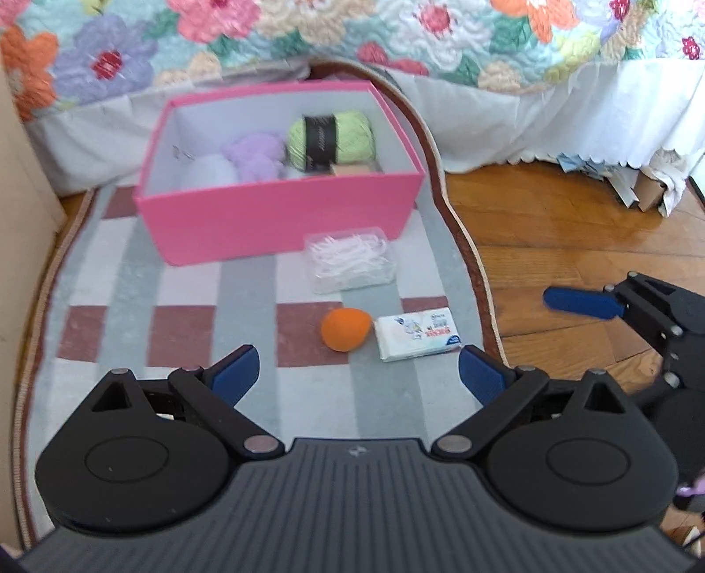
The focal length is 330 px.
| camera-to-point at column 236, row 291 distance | 32.9 cm. |
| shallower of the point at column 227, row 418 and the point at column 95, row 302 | The point at column 227, row 418. |
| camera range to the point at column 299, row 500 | 4.6 cm. |
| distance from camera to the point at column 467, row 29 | 31.2 cm. |
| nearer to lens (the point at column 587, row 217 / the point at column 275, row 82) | The point at column 275, row 82. |
